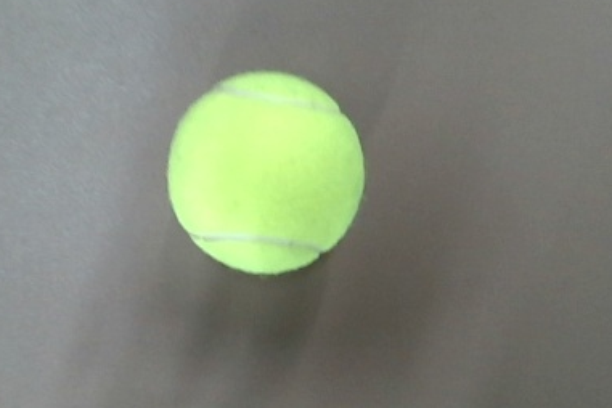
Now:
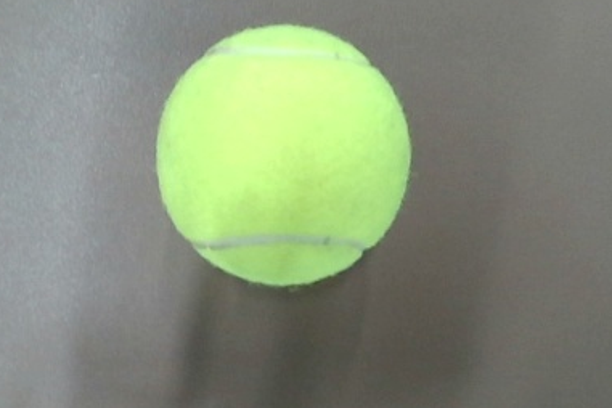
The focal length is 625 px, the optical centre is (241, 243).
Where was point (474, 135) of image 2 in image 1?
[425, 166]
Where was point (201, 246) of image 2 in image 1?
[196, 237]
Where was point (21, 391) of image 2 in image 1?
[39, 336]
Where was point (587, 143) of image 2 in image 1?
[515, 181]
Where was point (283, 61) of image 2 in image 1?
[274, 103]
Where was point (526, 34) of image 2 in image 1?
[475, 88]
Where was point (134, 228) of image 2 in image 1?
[142, 214]
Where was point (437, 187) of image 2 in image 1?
[390, 204]
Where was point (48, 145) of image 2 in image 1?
[80, 140]
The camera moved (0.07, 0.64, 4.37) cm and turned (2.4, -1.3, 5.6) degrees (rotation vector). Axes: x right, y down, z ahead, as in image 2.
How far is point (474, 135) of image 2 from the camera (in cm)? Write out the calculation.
Same point in image 1: (425, 166)
Lens distortion: small
Corrected for the turn = (425, 166) rotated by (-2.4, 1.3, -5.6) degrees = (432, 174)
Shift in x = 432 - 474 = -42 px
Pixels from centre = 432 - 241 = 191 px
Depth = (focal length * move right - pixels from centre * move ahead) / shift = (625 * 0.07 - 191 * 4.37) / (-42) = (43.75 - 834.67) / (-42) = -790.92 / (-42) = 18.8 cm
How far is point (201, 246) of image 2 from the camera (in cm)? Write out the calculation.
Same point in image 1: (196, 237)
Lens distortion: small
Corrected for the turn = (196, 237) rotated by (-2.4, 1.3, -5.6) degrees = (211, 267)
Shift in y = 267 - 246 = 21 px
Pixels from centre = 267 - 243 = 24 px
Depth = (focal length * move down - pixels from centre * move ahead) / shift = (625 * 0.64 - 24 * 4.37) / 21 = (400 - 104.88) / 21 = 295.12 / 21 = 14.1 cm
